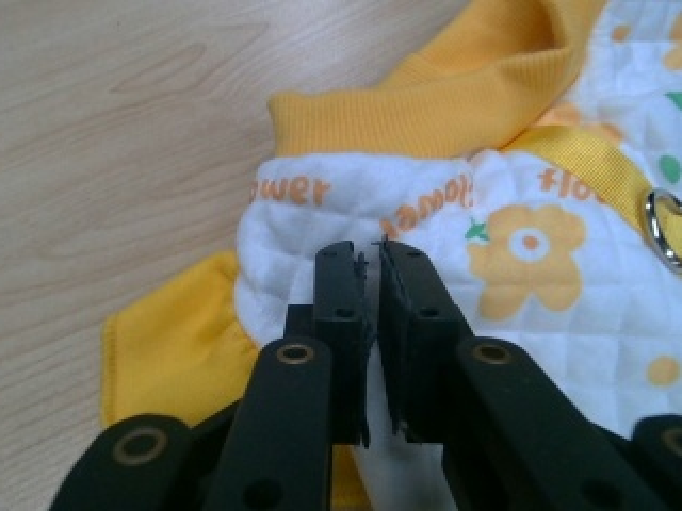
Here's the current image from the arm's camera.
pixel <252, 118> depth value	15 cm
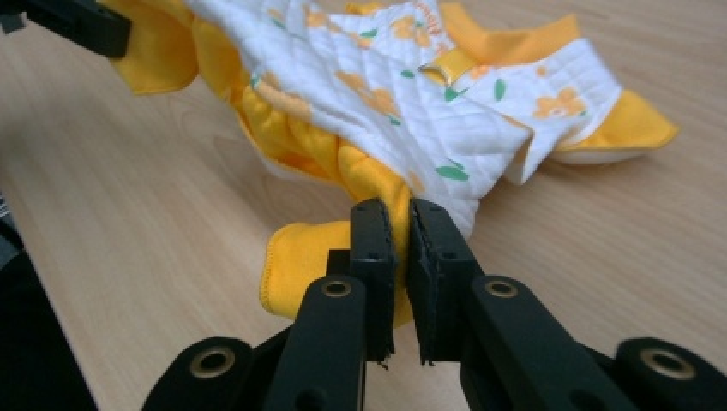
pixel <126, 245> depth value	21 cm
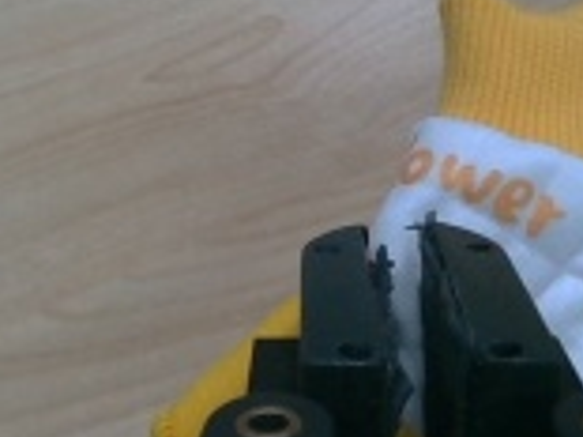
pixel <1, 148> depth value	18 cm
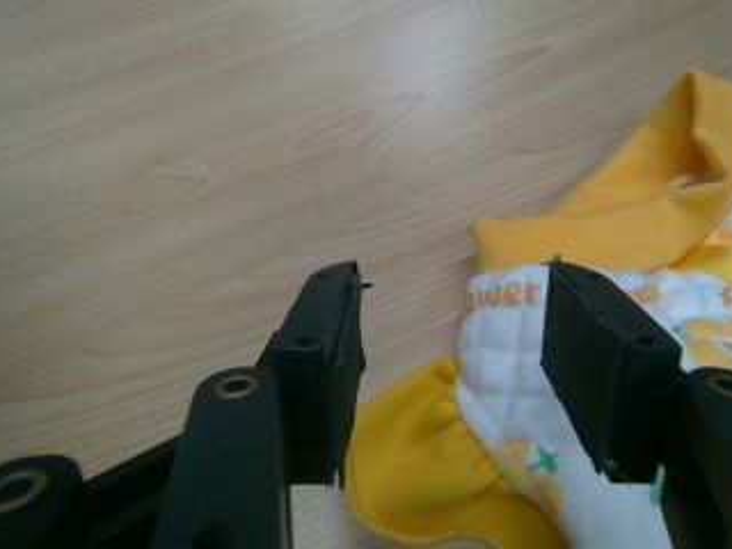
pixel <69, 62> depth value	25 cm
